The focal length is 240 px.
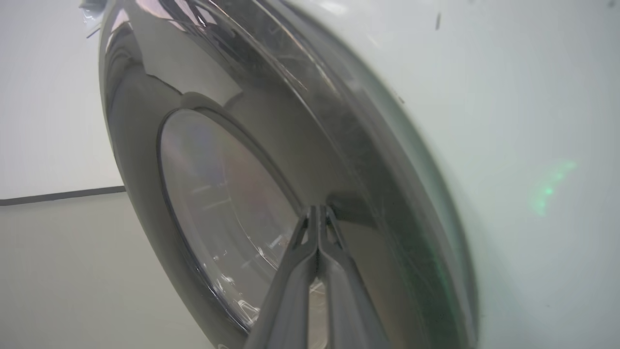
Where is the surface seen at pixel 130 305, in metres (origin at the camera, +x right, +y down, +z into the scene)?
(-0.537, 0.400, 0.700)

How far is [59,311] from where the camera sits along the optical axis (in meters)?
0.68

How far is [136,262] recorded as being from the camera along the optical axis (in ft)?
2.83

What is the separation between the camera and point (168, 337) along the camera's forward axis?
61.4cm

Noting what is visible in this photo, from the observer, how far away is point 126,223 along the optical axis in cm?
106.4

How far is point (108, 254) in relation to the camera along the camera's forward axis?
0.90m

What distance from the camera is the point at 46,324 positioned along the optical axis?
641mm

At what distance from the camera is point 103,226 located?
3.409 feet

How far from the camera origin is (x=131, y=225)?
105.8 cm

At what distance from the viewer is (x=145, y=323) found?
0.65 m
